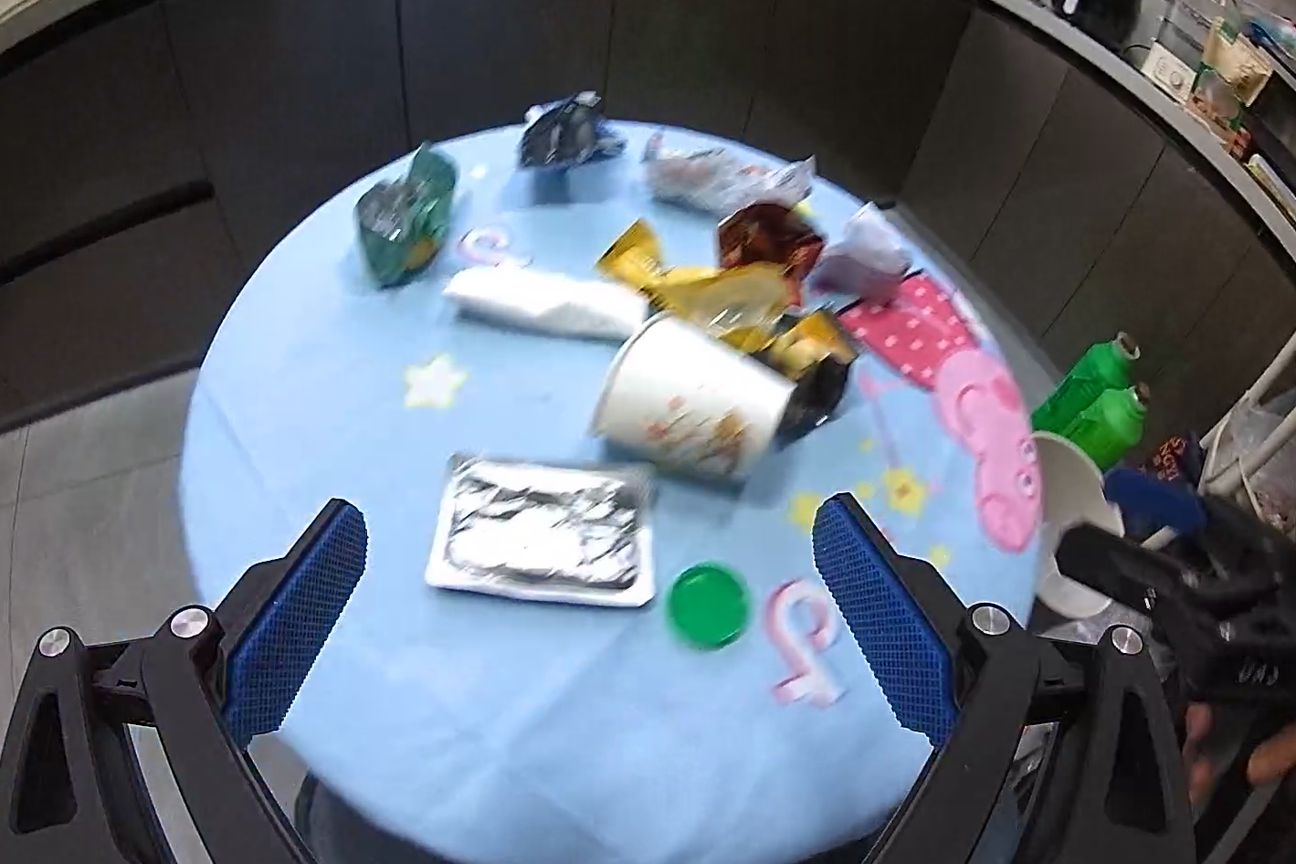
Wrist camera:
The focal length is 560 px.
To grasp the paper cup at pixel (681, 400), the gripper must open about 8.2 cm.
Measured from the camera, the paper cup at pixel (681, 400) is 25.2 cm away.
